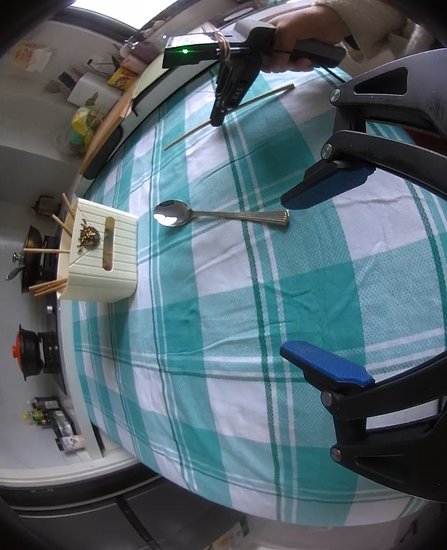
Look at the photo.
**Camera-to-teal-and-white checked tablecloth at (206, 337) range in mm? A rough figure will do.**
241

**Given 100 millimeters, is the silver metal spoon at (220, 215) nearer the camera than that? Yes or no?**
No

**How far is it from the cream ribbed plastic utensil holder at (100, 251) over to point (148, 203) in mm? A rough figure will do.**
124

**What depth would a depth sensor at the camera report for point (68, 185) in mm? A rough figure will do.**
824

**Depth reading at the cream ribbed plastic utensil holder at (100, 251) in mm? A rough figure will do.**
293

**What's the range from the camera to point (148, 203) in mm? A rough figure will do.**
351

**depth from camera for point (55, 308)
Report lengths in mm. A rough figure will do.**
601

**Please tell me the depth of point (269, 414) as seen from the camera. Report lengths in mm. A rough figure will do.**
182

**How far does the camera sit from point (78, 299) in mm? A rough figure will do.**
320

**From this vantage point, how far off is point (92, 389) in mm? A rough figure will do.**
471

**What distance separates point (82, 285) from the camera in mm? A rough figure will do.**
265

